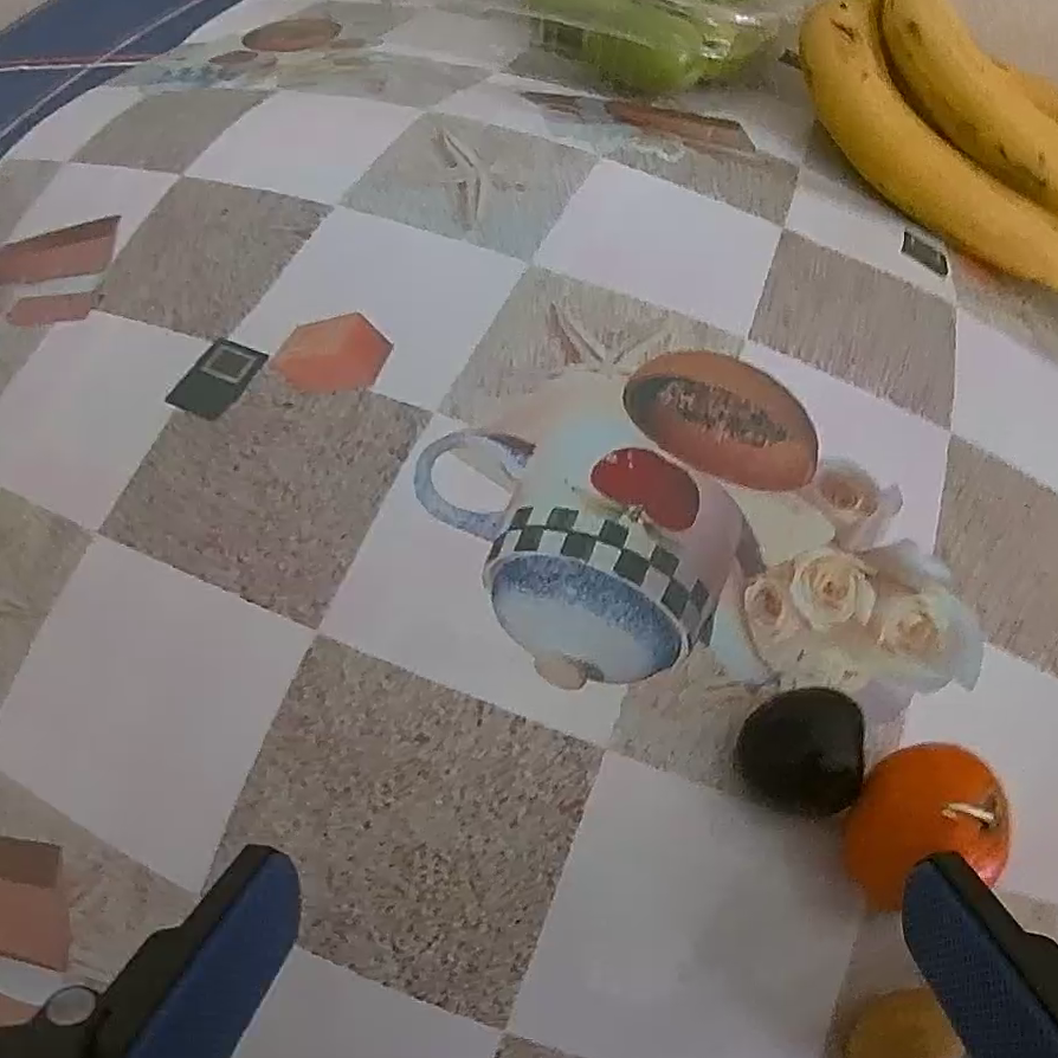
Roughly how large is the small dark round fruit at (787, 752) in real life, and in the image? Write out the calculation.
Real size ≈ 2.5 cm
Endpoints: (736, 752), (863, 752)
Size in the image = 863 − 736 = 127 px
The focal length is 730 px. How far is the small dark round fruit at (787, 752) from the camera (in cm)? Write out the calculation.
Depth = focal length × real size / size in the image = 730 × 2.5 / 127 = 14.4 cm
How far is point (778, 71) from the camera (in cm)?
27.3
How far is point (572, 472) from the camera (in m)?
0.168
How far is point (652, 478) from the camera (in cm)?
17.1
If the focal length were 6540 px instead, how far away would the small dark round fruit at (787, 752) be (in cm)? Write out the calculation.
Depth = focal length × real size / size in the image = 6540 × 2.5 / 127 = 128.7 cm
